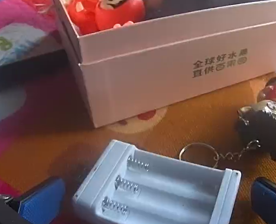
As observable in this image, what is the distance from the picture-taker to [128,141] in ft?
0.634

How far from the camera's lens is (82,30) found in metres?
0.293

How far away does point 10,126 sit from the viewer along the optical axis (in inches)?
8.45

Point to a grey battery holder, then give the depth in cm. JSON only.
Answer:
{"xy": [159, 198], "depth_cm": 14.6}

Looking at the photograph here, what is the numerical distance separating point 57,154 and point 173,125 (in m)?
0.081

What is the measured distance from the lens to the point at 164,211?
139 mm

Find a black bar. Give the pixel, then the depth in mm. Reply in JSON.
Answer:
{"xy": [26, 73], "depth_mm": 258}

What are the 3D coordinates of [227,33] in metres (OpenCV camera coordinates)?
(0.062, -0.055, 0.194)

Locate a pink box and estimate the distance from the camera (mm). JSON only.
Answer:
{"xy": [194, 53], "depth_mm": 195}

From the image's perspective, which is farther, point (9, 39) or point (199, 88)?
point (9, 39)

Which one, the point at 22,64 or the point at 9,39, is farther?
the point at 9,39

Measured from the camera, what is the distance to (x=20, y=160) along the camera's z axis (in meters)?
0.187

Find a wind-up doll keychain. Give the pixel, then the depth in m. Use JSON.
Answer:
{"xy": [271, 114], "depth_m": 0.157}

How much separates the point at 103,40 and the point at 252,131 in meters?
0.105

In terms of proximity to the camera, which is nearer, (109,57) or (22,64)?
(109,57)

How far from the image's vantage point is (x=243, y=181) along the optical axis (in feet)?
0.522

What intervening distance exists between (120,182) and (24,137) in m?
0.092

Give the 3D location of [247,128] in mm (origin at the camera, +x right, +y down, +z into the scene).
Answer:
(66, 10, 170)

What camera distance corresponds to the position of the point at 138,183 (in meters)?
0.153

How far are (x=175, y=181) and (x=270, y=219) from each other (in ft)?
0.186

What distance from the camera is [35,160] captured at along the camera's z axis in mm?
186
